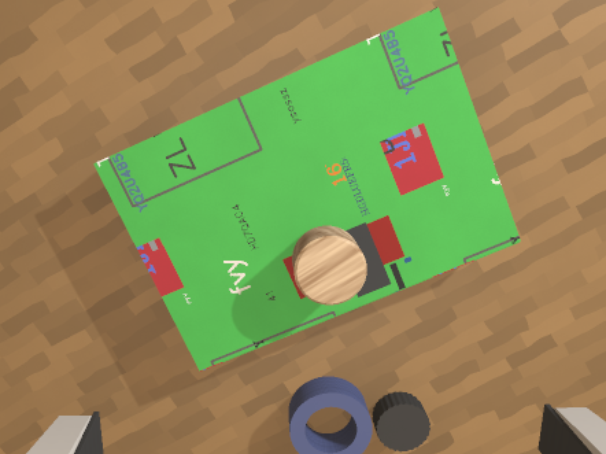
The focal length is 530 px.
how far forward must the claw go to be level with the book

0.197 meters

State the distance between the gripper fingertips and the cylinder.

0.177 meters

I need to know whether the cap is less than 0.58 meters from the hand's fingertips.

yes

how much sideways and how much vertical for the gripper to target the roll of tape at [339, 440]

0.041 meters to the right and 0.170 meters down

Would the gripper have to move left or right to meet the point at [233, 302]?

left

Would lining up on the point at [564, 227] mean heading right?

yes

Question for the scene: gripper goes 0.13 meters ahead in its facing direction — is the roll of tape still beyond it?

yes

